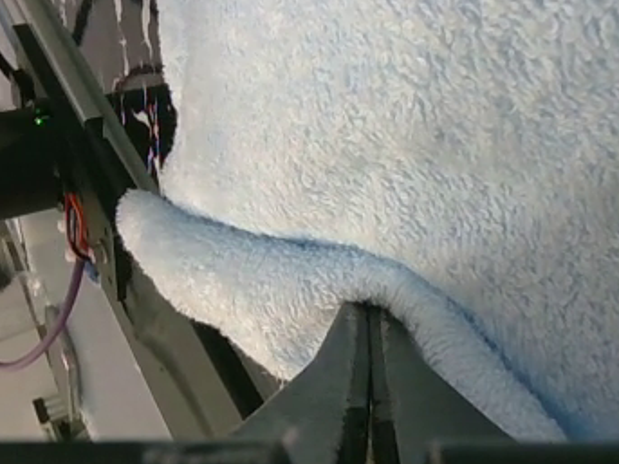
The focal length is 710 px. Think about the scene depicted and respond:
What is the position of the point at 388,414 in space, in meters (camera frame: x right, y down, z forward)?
(0.010, 0.023, 0.088)

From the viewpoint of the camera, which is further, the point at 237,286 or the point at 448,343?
the point at 237,286

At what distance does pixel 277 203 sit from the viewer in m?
0.149

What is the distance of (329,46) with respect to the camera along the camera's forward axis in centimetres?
12.4

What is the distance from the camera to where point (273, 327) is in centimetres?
15.7

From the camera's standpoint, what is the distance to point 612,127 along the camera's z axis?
87mm

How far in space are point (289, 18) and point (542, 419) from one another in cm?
8.2

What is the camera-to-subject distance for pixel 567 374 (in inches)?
4.09

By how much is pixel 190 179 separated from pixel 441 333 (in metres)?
0.084

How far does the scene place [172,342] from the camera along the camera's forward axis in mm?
359

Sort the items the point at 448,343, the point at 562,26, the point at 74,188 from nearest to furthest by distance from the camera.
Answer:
the point at 562,26
the point at 448,343
the point at 74,188

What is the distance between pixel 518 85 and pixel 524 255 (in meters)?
0.026

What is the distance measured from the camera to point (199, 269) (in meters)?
0.175

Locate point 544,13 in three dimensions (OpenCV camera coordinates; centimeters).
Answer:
(3.1, -2.9, 9.0)

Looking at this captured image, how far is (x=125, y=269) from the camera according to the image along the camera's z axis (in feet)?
1.315

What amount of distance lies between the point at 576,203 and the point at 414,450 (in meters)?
0.042

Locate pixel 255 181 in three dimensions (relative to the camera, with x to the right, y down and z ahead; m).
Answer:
(-0.011, -0.011, 0.152)

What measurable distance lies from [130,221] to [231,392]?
113mm

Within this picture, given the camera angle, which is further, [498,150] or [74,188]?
[74,188]

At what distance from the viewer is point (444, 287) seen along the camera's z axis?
4.79 inches

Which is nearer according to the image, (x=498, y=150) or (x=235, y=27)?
(x=498, y=150)

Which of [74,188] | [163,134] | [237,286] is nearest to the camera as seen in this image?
[237,286]
